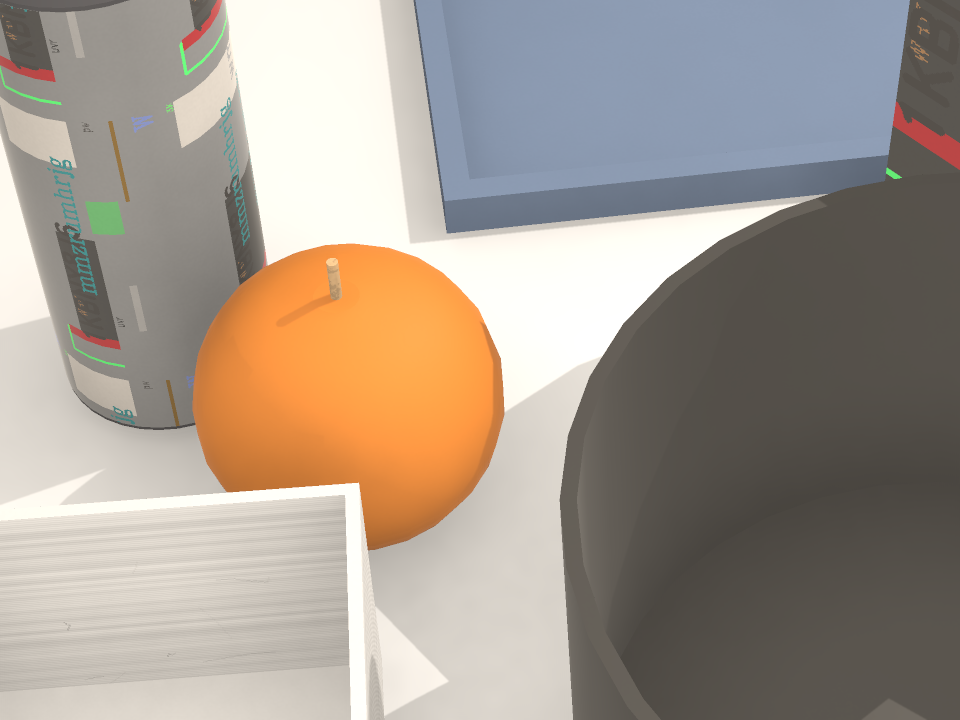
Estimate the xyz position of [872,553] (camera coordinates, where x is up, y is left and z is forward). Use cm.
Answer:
(-4.3, -8.8, 46.6)

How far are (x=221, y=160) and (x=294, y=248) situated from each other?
94 mm

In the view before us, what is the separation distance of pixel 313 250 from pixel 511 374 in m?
0.074

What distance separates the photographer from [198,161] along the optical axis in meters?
0.448

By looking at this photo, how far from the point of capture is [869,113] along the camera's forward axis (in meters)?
0.569

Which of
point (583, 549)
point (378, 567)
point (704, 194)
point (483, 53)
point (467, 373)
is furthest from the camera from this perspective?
point (483, 53)

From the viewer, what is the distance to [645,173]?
1.784ft

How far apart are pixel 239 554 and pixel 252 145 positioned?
18.3cm

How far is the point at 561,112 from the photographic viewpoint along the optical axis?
22.63 inches

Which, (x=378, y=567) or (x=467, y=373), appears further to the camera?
(x=378, y=567)

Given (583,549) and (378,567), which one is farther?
(378,567)

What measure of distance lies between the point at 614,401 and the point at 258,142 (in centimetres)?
21.5

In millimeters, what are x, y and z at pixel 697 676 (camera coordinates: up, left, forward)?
(-68, -47, 446)

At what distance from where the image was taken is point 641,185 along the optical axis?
1.782 ft

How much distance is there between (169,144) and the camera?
1.441 ft

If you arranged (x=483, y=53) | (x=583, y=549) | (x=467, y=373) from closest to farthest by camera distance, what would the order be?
(x=583, y=549) → (x=467, y=373) → (x=483, y=53)

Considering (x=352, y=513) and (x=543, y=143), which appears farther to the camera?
(x=543, y=143)

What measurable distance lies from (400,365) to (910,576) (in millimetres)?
124

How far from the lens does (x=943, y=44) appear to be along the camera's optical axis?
45.6 centimetres

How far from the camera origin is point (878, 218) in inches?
16.48

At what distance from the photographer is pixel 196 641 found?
44.3 centimetres

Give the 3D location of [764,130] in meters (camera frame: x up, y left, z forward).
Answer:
(0.062, -0.077, 0.566)

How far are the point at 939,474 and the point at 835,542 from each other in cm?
3.1
